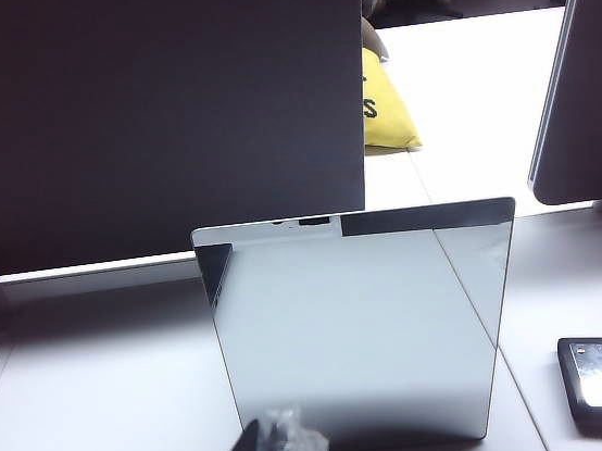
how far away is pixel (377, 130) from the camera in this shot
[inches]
29.8 inches

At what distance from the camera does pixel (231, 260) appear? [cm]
30.6 centimetres

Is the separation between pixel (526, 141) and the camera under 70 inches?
yes

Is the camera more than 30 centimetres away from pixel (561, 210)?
yes

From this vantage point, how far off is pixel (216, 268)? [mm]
308 millimetres

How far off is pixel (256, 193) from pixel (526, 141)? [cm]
45.8 centimetres

